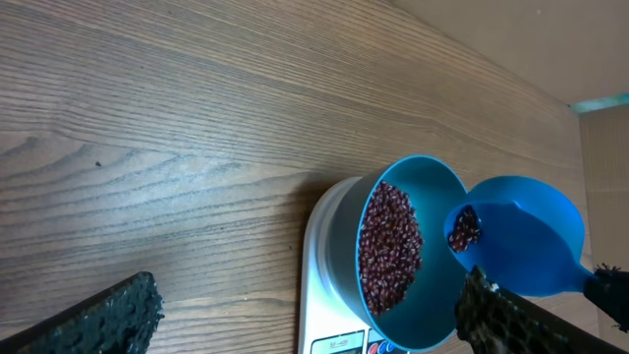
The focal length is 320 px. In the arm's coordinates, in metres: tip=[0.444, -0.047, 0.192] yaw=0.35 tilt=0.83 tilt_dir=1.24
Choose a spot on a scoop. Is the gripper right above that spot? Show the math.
Scoop: at (520, 241)
Where the gripper would land: (173, 248)
Offset right in the image ≈ 0.190 m
Offset up in the image ≈ 0.010 m
Image right, in the arm's axes = (cos(yaw), sin(yaw)) = (cos(0.35), sin(0.35)) = (0.939, 0.343)
Image up, in the arm's axes = (-sin(yaw), cos(yaw)) = (-0.343, 0.939)
Move = offset right · image right + offset up · image up = 0.190 · (0.939, 0.343) + 0.010 · (-0.343, 0.939) = (0.175, 0.075) m
New position = tip + move = (0.444, -0.047) + (0.175, 0.075) = (0.619, 0.028) m
Length of the move = √(0.175² + 0.075²) = 0.190 m
Lined up (within 0.02 m)? 0.190 ≥ 0.02, so no
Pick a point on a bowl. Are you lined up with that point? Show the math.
Bowl: at (431, 294)
Where the gripper would land: (173, 248)
Offset right in the image ≈ 0.242 m
Offset up in the image ≈ -0.049 m
Image right, in the arm's axes = (cos(yaw), sin(yaw)) = (cos(0.35), sin(0.35)) = (0.939, 0.343)
Image up, in the arm's axes = (-sin(yaw), cos(yaw)) = (-0.343, 0.939)
Move = offset right · image right + offset up · image up = 0.242 · (0.939, 0.343) + (-0.049) · (-0.343, 0.939) = (0.244, 0.037) m
New position = tip + move = (0.444, -0.047) + (0.244, 0.037) = (0.688, -0.010) m
Length of the move = √(0.244² + 0.037²) = 0.247 m
Lined up (within 0.02 m)? 0.247 ≥ 0.02, so no
